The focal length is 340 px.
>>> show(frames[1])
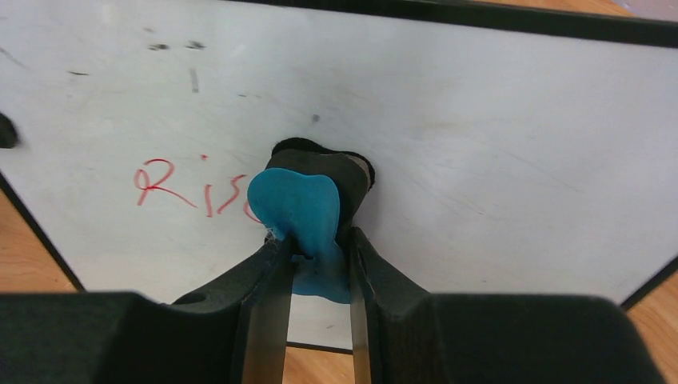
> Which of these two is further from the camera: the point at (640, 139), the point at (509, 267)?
The point at (509, 267)
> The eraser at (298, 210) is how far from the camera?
11.4 centimeters
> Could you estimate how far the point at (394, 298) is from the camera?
7.4 centimeters
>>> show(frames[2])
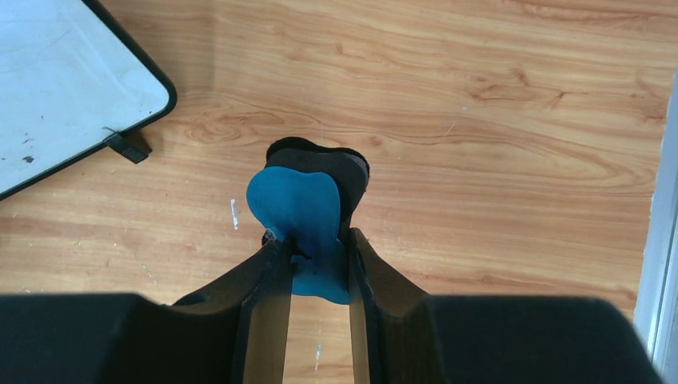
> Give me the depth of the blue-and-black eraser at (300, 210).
11.3 centimeters
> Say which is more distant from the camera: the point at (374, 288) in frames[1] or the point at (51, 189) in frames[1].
The point at (51, 189) in frames[1]
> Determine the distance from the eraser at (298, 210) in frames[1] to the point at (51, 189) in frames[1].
11.6 centimeters
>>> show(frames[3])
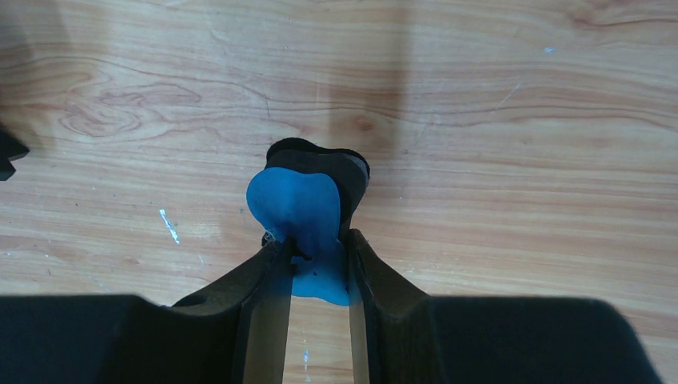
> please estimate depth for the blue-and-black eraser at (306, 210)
11.1 centimeters
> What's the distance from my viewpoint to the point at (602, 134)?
15.5 centimeters
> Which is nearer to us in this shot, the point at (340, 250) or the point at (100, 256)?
The point at (340, 250)
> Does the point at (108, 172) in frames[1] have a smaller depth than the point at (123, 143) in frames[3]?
Yes
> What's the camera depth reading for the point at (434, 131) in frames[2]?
29.8 centimeters
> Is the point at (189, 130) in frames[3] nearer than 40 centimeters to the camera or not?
Yes
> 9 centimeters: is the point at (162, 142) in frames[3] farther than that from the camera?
Yes
